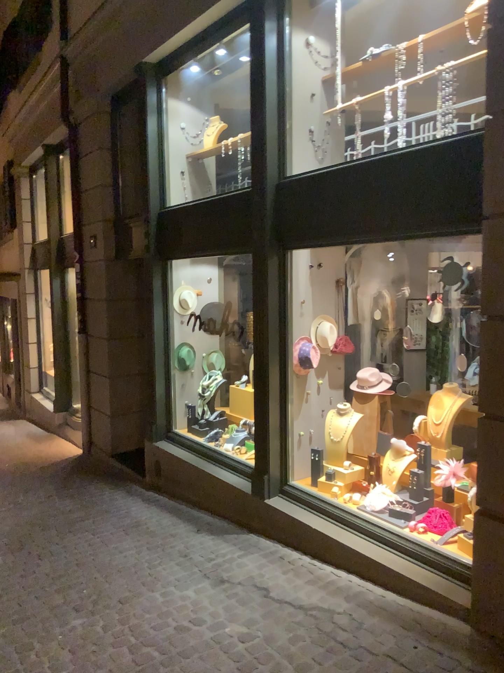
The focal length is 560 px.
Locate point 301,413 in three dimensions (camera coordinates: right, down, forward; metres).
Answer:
(0.41, 0.67, 4.49)

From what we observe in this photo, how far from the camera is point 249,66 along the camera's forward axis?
13.4ft

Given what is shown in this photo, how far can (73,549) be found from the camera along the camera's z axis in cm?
414

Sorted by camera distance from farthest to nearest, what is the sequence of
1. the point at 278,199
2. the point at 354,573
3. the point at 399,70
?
the point at 278,199 → the point at 399,70 → the point at 354,573

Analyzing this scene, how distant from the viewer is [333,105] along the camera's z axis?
421 centimetres

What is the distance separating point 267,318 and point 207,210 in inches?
49.3

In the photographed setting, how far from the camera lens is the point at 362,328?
4691 mm

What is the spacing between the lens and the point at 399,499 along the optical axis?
3805mm

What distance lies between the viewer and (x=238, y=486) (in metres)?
4.61

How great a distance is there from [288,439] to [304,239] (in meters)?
1.58

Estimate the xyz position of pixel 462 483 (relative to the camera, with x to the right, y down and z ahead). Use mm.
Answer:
(1453, 1063, 3857)

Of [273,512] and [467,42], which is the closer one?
[467,42]

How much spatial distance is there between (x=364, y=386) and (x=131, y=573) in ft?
7.21

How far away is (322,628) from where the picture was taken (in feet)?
9.51

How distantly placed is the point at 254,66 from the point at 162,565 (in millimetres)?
3549

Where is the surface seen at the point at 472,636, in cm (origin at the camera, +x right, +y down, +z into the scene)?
(108, 150, 274)

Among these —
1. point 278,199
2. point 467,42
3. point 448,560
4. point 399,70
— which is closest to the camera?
point 467,42

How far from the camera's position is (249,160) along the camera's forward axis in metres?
4.18

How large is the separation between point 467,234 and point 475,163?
362 mm

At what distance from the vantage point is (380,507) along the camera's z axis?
375 cm

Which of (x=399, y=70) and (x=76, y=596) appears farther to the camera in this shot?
(x=399, y=70)

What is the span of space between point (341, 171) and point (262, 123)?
83 centimetres

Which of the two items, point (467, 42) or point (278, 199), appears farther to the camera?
point (278, 199)
